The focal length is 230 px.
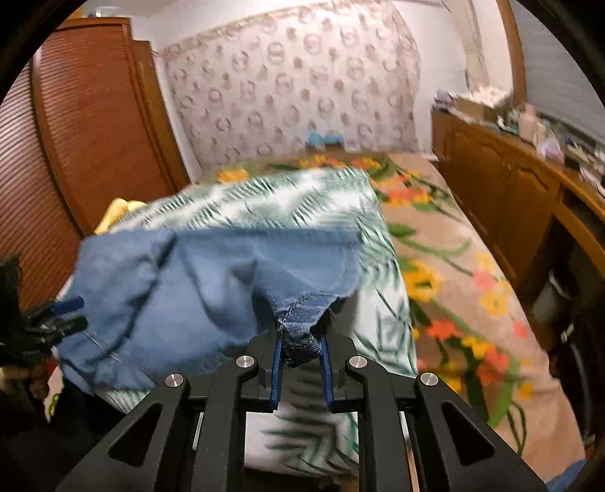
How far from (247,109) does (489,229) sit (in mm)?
2091

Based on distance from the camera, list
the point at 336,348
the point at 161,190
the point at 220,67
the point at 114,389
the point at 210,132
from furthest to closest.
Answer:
the point at 210,132 → the point at 220,67 → the point at 161,190 → the point at 114,389 → the point at 336,348

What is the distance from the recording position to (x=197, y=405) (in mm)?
69

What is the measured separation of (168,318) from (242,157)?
2.234 meters

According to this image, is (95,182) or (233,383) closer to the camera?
(233,383)

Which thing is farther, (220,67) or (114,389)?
(220,67)

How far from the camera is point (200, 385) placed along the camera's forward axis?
7.3 centimetres

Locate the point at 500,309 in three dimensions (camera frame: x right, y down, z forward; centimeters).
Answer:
(42.6, 9.5, 37.6)

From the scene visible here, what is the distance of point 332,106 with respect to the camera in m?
1.760

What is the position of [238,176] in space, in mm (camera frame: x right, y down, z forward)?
(-364, -537, 1409)

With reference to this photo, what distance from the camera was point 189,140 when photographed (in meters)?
2.021

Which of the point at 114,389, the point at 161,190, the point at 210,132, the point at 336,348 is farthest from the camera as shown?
the point at 210,132

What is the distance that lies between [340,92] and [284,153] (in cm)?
76.2

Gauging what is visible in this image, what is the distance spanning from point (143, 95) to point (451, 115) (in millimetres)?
2076

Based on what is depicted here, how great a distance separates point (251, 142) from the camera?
6.655ft

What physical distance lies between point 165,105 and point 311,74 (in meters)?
1.356

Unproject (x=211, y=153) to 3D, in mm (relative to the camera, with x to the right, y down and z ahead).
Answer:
(-848, -1078, 2109)

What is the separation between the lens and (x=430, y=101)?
1555 mm

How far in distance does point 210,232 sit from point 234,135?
2102 millimetres

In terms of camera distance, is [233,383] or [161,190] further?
[161,190]

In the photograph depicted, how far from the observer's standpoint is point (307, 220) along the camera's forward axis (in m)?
0.315

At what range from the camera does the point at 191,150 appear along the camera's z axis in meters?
2.099

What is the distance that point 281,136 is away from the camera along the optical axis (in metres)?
1.974
